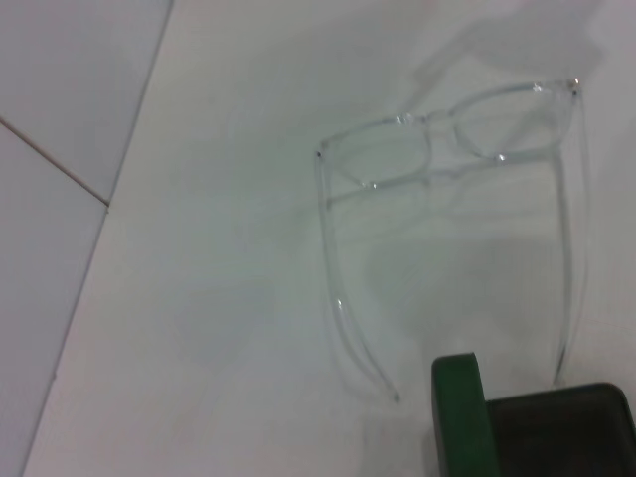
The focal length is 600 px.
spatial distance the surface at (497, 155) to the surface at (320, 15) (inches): 9.0
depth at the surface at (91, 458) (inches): 14.9
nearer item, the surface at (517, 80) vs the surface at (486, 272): surface at (486, 272)
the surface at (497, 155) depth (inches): 14.4
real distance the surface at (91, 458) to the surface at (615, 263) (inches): 12.6
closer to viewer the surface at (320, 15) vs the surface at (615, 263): surface at (615, 263)
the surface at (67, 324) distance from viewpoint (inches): 16.9
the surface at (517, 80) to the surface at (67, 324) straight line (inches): 13.6
